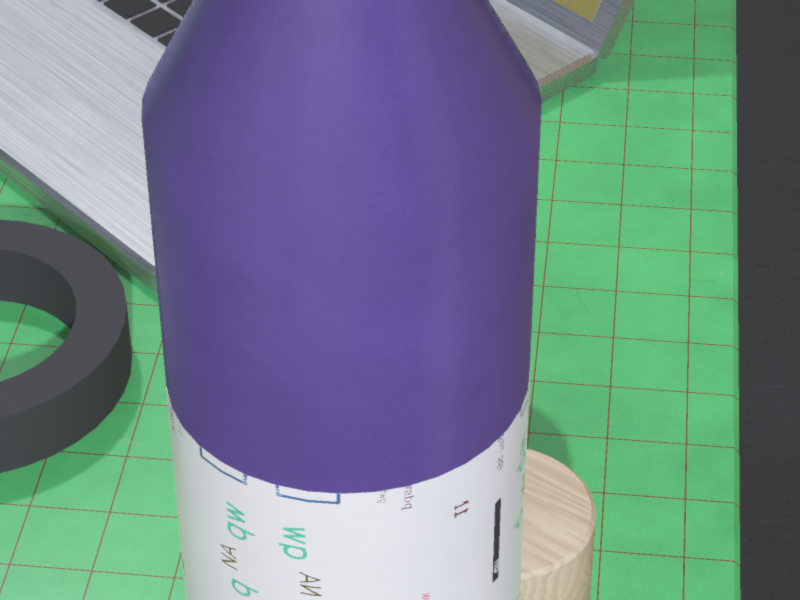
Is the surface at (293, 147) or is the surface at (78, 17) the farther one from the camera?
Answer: The surface at (78, 17).
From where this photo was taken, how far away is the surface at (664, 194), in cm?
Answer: 85.2 cm.
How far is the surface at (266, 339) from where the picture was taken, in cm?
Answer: 47.8 cm.
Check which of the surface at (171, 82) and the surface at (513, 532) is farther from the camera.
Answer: The surface at (513, 532).
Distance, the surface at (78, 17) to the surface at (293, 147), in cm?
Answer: 49.9 cm.
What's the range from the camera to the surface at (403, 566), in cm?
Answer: 52.0 cm.
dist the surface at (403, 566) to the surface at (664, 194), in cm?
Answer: 36.2 cm.
